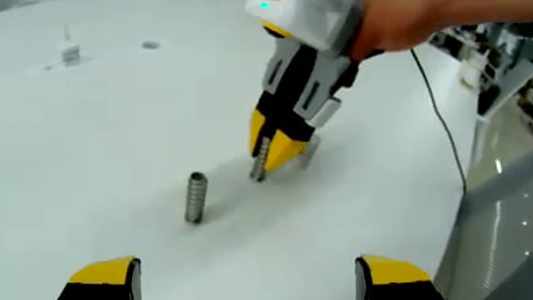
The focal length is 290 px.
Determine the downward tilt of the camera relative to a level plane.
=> 39°.
